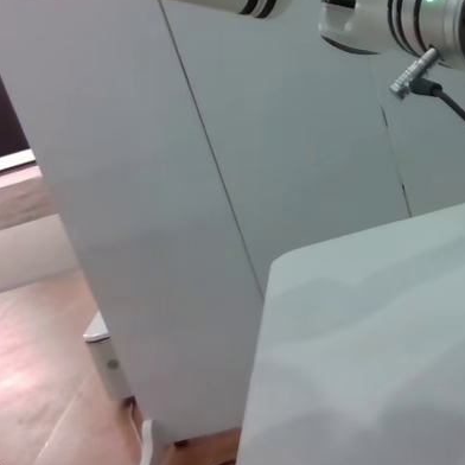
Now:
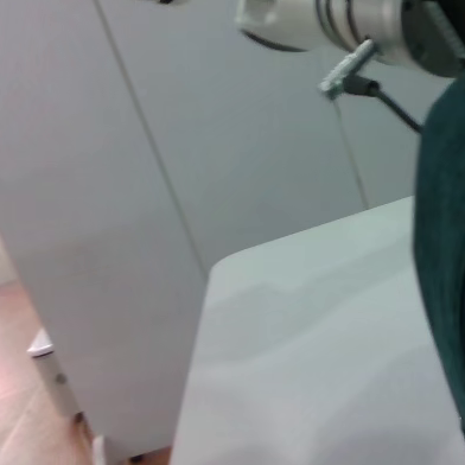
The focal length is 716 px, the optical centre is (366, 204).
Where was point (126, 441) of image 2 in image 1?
[174, 426]
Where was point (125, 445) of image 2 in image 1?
[172, 429]
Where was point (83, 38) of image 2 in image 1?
[153, 43]
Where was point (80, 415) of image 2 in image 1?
[130, 399]
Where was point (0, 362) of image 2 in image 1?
[54, 346]
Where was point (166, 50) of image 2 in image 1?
[229, 57]
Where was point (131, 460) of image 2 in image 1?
[176, 445]
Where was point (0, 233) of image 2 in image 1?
[63, 221]
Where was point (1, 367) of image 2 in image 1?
[55, 351]
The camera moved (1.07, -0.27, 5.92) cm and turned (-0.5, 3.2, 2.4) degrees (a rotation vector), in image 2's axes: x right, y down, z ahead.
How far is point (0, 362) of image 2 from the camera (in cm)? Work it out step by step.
Same point in image 1: (54, 346)
Lens distortion: too large to triangulate
Depth ~ 248.0 cm
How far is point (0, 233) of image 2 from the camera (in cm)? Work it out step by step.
Same point in image 1: (63, 221)
Lens distortion: too large to triangulate
Depth ~ 150.6 cm
